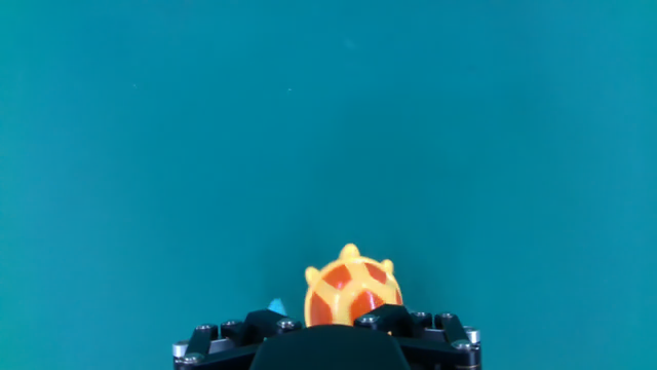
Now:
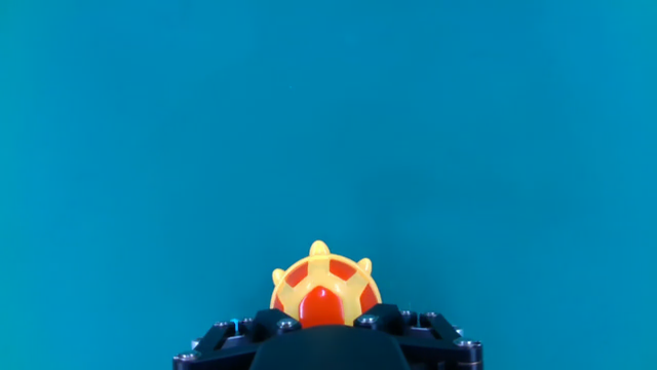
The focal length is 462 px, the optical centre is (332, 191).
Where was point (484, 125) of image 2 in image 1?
[475, 152]
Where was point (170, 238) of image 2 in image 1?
[167, 243]
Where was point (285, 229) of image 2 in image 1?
[278, 242]
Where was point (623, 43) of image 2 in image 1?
[620, 76]
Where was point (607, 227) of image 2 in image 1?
[579, 261]
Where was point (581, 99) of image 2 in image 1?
[572, 131]
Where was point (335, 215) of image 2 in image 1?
[326, 231]
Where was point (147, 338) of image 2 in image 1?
[145, 337]
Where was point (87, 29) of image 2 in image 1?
[82, 16]
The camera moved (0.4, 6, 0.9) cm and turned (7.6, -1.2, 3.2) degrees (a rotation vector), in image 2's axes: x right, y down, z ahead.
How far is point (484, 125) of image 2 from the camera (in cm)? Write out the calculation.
In image 1: (475, 152)
Lens distortion: small
Corrected for the turn = (475, 152) rotated by (-7.6, 1.2, -3.2) degrees = (484, 205)
Parallax in y = 205 − 125 = 80 px
Pixels from centre = 205 − 191 = 14 px
Depth = (focal length × move down − pixels from centre × move ahead) / parallax = (462 × 6 − 14 × 0.9) / 80 = (2772 − 12.6) / 80 = 2759.4 / 80 = 34.5 cm
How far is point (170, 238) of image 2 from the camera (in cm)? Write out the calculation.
In image 1: (167, 243)
Lens distortion: small
Corrected for the turn = (167, 243) rotated by (-7.6, 1.2, -3.2) degrees = (179, 315)
Parallax in y = 315 − 238 = 77 px
Pixels from centre = 315 − 191 = 124 px
Depth = (focal length × move down − pixels from centre × move ahead) / parallax = (462 × 6 − 124 × 0.9) / 77 = (2772 − 111.6) / 77 = 2660.4 / 77 = 34.6 cm
